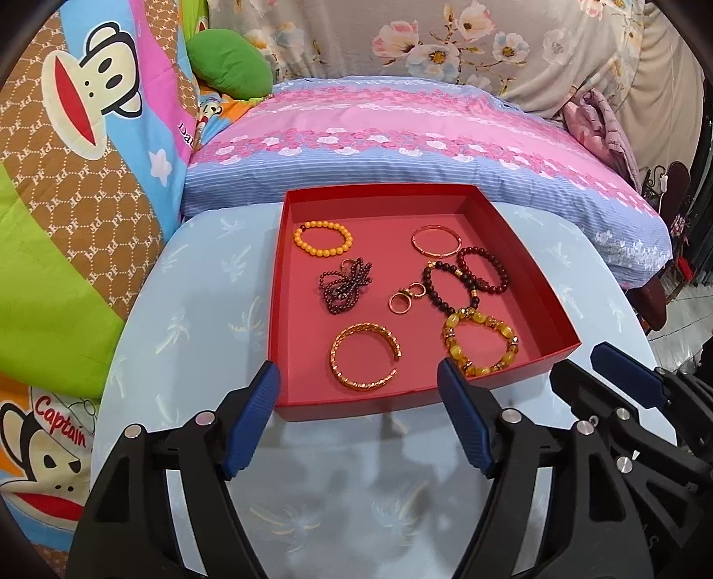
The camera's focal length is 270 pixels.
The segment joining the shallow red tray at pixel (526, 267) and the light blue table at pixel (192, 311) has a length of 343 mm.
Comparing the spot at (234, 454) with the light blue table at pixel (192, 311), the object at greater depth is the light blue table at pixel (192, 311).
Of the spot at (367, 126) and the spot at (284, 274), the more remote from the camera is the spot at (367, 126).
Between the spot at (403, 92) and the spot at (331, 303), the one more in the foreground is the spot at (331, 303).
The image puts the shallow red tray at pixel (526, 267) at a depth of 237 mm.
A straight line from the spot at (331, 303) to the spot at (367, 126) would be 416 mm long.
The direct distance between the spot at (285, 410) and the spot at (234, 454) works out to 99 mm.
